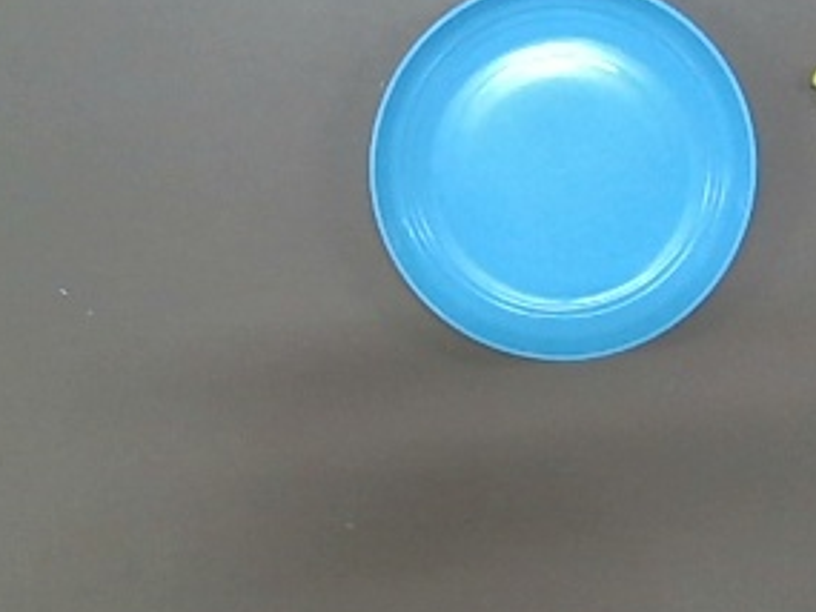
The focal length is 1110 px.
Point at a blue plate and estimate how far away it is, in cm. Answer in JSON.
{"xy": [562, 153], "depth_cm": 57.9}
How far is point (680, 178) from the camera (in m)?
0.581
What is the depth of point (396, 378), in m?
0.603
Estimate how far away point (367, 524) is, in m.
0.615
